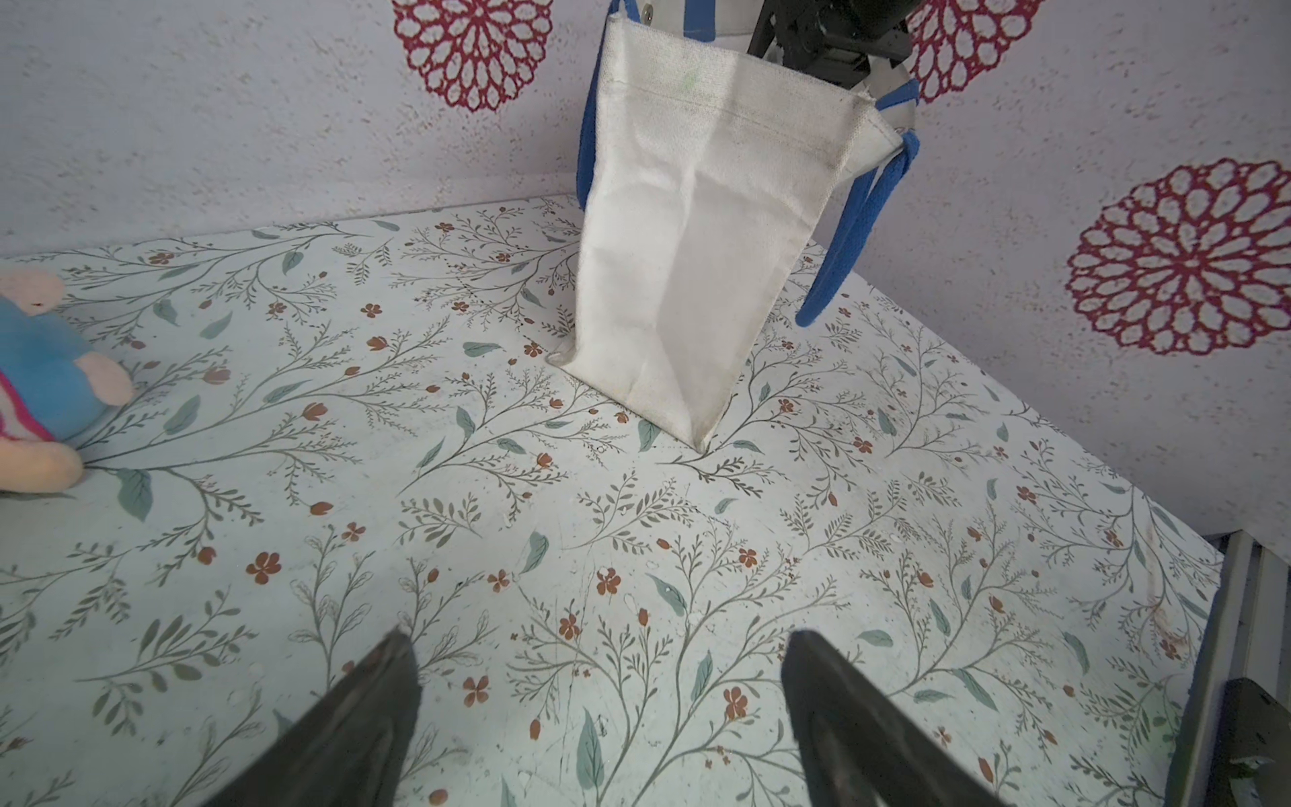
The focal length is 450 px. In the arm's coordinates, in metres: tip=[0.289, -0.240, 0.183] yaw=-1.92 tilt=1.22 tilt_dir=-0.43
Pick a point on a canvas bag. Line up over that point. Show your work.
Canvas bag: at (728, 141)
Where the gripper would land: (544, 761)
Gap right in the picture ≈ 0.059 m
Gap up in the picture ≈ 0.234 m
Picture right, in the arm's axes = (cos(yaw), sin(yaw)) = (cos(-1.92), sin(-1.92)) = (-0.342, -0.940)
Picture up, in the arm's axes = (-sin(yaw), cos(yaw)) = (0.940, -0.342)
Move = gap right × picture right + gap up × picture up = 0.059 × (-0.342, -0.940) + 0.234 × (0.940, -0.342) = (0.200, -0.135) m
New position = tip + move = (0.289, -0.240) + (0.200, -0.135) = (0.489, -0.375) m
Distance to move = √(0.200² + (-0.135)²) = 0.241 m
Already lined up (within 0.02 m)? 0.241 ≥ 0.02, so no
